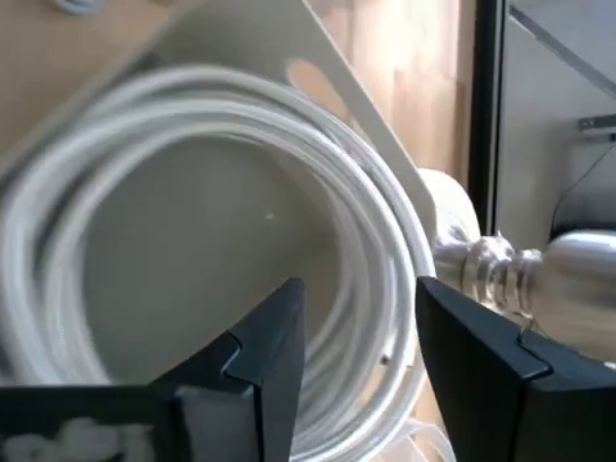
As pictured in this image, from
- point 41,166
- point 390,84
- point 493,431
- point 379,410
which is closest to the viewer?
point 493,431

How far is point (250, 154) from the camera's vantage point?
21.7 centimetres

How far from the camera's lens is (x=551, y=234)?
7.748 feet

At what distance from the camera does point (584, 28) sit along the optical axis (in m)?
2.50

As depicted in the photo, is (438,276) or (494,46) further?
(494,46)

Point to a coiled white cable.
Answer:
(345, 244)

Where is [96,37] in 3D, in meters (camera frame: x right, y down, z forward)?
(-0.087, -0.080, 0.176)

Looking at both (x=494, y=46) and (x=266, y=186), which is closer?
(x=266, y=186)

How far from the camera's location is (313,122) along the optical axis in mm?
165

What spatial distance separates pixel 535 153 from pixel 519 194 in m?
0.28

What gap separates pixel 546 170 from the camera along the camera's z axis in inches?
90.21

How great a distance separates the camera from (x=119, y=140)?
0.14 meters

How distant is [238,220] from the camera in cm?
21.6

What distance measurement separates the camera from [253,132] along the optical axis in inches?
6.28

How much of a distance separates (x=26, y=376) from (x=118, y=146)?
75mm

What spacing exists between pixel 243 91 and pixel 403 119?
16.4 cm

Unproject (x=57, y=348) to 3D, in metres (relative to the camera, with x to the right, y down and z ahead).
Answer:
(-0.080, 0.037, 0.137)
